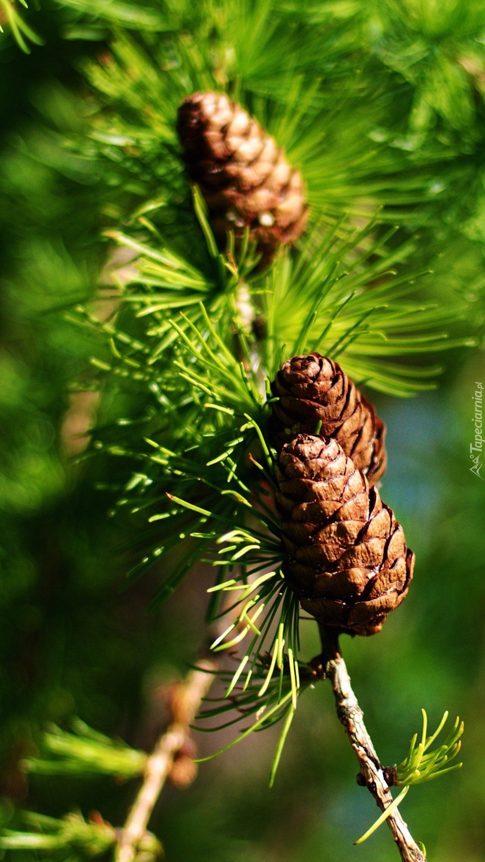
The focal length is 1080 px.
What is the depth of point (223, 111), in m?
0.197
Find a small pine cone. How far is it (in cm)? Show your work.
Position in the image: (338, 538)
Opposite edges: (300, 434), (375, 631)
Span in pixels = √((375 - 300)² + (631 - 434)²) = 211 px
Physical span ≈ 3.2 cm
Depth = focal length · physical span / span in pixels = 1080 · 3.2 / 211 = 16.4 cm
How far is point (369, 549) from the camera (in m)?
0.164
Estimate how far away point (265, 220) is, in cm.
19.9
